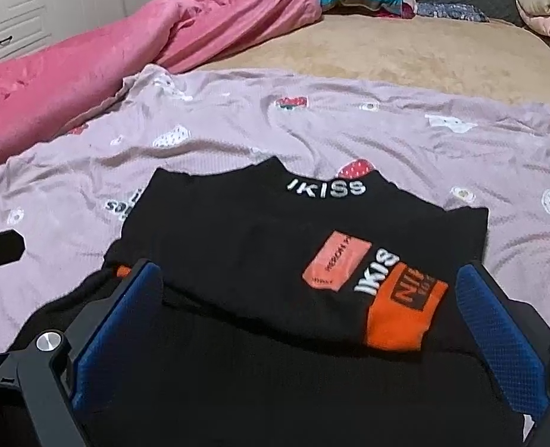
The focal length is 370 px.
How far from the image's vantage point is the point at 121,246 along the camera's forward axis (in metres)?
0.363

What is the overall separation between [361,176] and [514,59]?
0.913m

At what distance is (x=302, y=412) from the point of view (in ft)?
0.785

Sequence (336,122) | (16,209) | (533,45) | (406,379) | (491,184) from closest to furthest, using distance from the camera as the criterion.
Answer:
(406,379), (491,184), (16,209), (336,122), (533,45)

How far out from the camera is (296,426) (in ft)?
0.756

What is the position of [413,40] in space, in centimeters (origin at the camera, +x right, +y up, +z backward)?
(47.5, 62.0, -107.1)

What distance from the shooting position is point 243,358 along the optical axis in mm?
279

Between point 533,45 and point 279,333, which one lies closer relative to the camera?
point 279,333

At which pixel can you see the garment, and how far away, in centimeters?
(300, 247), 35.7 centimeters

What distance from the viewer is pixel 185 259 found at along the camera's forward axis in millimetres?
344

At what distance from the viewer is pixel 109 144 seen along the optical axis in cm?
60.8

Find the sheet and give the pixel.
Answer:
(549,200)

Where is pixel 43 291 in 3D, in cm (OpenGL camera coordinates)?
(-25.5, -8.5, -34.0)

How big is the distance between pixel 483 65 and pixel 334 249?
2.825 feet

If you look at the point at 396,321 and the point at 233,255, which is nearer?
the point at 396,321

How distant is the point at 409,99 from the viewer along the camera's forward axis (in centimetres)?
62.4

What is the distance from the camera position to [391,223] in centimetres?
37.6

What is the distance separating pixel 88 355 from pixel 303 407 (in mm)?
207

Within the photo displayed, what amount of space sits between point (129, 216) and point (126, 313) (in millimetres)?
341
